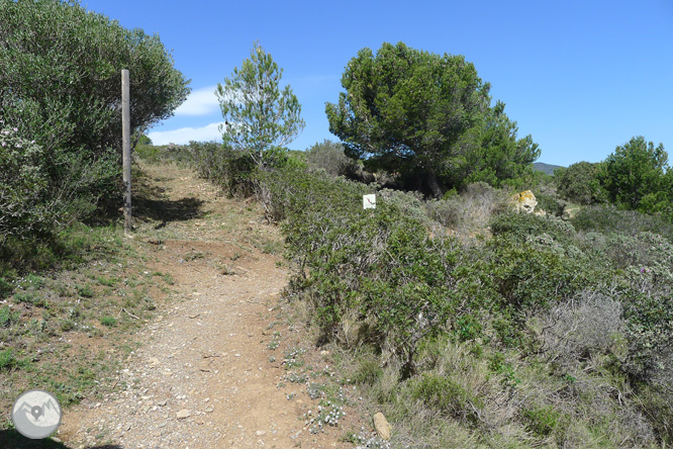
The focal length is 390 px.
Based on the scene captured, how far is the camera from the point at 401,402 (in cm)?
361

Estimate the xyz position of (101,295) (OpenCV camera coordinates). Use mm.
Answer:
(-3466, 1051, 5723)

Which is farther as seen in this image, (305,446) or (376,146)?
(376,146)

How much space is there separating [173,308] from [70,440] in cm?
301

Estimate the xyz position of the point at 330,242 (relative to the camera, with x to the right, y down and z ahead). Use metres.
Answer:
(-0.08, 0.24, 5.29)

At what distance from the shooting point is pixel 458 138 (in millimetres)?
18250

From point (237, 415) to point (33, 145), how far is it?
6302mm

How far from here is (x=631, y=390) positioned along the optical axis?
420 centimetres

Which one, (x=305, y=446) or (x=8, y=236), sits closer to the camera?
(x=305, y=446)

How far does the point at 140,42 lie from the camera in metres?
10.5

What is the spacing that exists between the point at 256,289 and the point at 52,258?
3.22 m

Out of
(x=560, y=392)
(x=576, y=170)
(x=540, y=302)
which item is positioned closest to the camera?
(x=560, y=392)

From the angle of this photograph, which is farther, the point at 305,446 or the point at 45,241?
the point at 45,241

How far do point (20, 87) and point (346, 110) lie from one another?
43.8 ft

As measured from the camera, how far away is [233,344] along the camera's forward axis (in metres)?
4.96

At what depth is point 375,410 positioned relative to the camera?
363 cm

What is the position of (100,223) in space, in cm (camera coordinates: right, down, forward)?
(-545, -1, 895)

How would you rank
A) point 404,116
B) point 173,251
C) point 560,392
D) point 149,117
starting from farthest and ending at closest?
point 404,116
point 149,117
point 173,251
point 560,392

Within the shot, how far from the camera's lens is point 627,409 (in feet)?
13.2

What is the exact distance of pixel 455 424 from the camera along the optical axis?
11.2ft

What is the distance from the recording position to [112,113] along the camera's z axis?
9.88 m

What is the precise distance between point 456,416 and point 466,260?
2107 millimetres

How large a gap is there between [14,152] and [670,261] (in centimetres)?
1164
